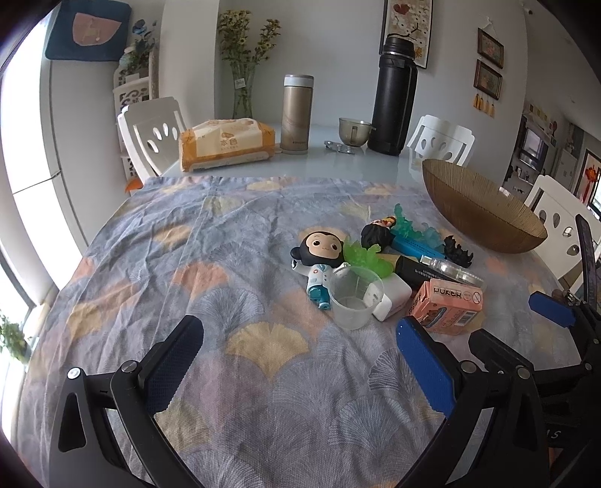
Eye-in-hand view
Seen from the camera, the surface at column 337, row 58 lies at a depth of 74.8 cm.
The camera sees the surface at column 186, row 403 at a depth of 11.0 cm.
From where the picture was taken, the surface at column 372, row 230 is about 23.2 cm away.
